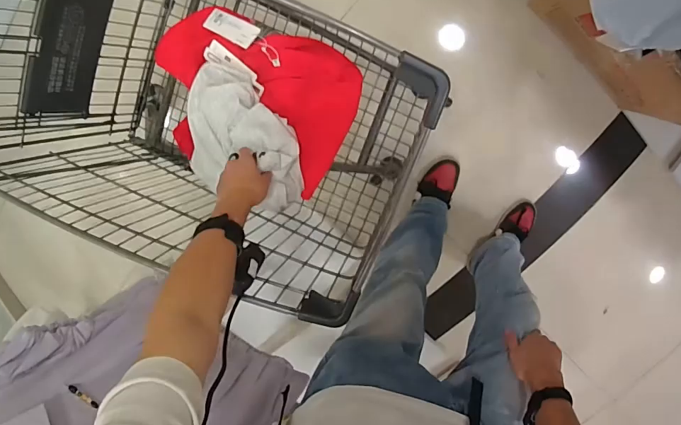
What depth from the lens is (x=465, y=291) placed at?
1.32 m

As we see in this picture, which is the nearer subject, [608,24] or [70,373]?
[608,24]

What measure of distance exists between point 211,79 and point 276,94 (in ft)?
0.40

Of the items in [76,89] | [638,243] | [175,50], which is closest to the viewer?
[76,89]

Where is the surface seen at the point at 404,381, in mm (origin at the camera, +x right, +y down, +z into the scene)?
(90, 239, 575)

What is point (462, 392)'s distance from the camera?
603 mm

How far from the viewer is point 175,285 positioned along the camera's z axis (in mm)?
406

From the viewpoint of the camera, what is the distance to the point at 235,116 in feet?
2.33

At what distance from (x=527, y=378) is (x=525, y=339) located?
76 mm

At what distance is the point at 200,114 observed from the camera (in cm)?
72.7

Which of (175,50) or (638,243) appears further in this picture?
(638,243)

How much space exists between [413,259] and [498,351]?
31.7cm

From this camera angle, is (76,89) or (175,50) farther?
(175,50)

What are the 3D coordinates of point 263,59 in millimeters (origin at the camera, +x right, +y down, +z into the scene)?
(-134, -267, 720)

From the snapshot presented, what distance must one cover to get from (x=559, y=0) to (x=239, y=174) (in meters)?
0.74

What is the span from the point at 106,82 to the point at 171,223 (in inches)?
13.50

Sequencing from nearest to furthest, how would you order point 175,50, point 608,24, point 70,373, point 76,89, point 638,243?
point 608,24 < point 70,373 < point 76,89 < point 175,50 < point 638,243

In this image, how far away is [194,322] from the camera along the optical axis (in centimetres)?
38.5

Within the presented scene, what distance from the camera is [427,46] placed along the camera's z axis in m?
1.15

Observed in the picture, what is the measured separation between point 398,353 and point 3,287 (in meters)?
2.13

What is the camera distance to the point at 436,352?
4.137 feet

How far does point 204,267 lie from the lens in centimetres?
42.9

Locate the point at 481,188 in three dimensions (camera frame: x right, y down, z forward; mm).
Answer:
(403, -59, 1198)
